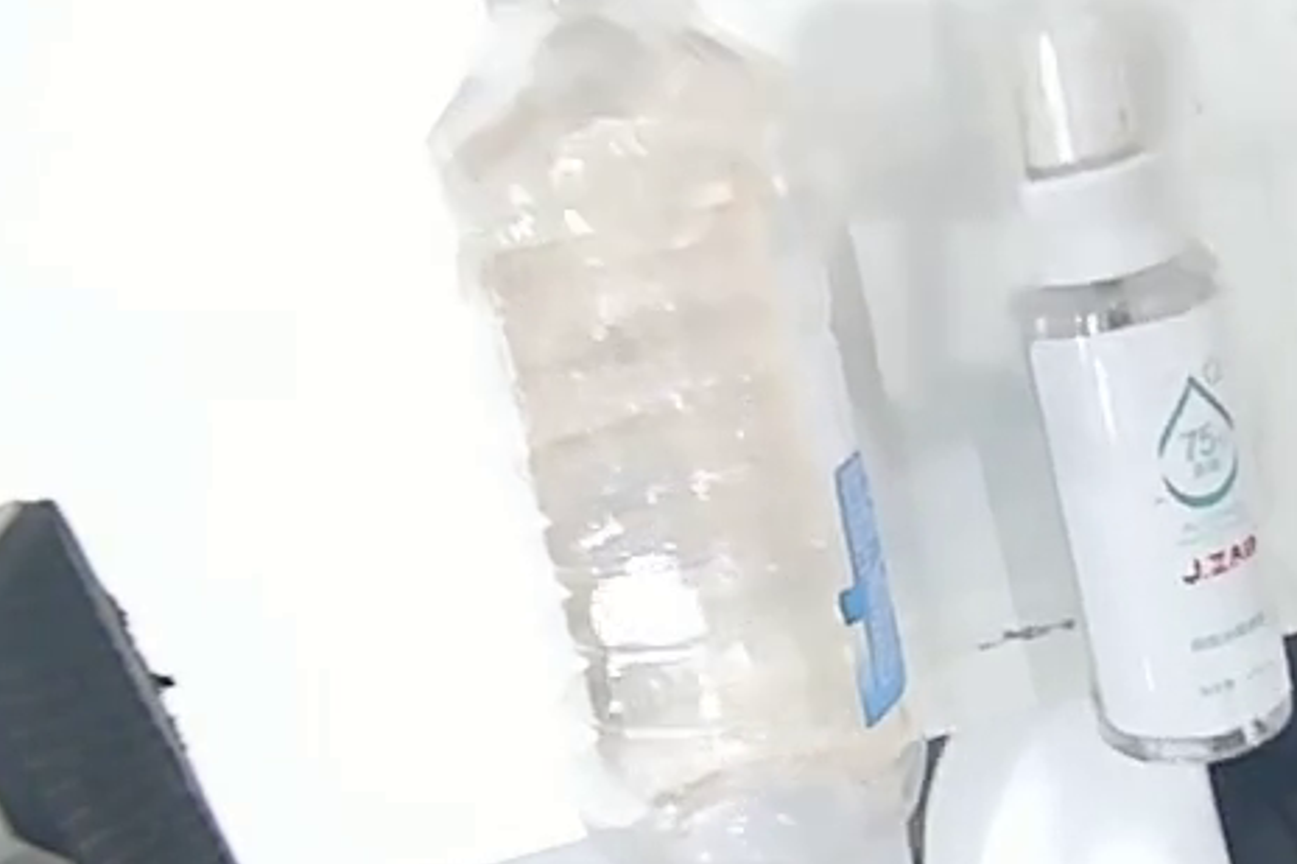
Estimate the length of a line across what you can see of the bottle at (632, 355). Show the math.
Actual size ≈ 5.6 cm
Endpoints: (512, 383), (831, 309)
Apparent size = √((831 − 512)² + (383 − 309)²) = 327 px
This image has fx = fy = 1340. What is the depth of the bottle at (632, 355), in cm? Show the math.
Distance from the camera = focal length × actual size / apparent size = 1340 × 5.6 / 327 = 22.9 cm
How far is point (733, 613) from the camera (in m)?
0.233
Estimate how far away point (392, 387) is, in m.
0.269
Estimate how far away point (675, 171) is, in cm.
21.1
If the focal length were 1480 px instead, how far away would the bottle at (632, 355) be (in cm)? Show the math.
Distance from the camera = focal length × actual size / apparent size = 1480 × 5.6 / 327 = 25.3 cm
